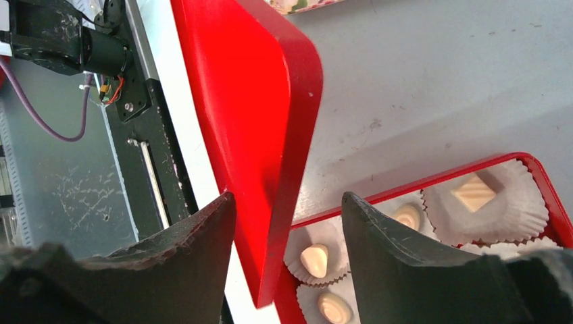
<question>Does the box at pixel (559, 227) appear on the right-hand side relative to the gripper?</question>
<answer>yep</answer>
<question>Moving forward 50 mm along where it's aimed, does the hand stay short of the box at pixel (559, 227)?</question>
<answer>nope</answer>
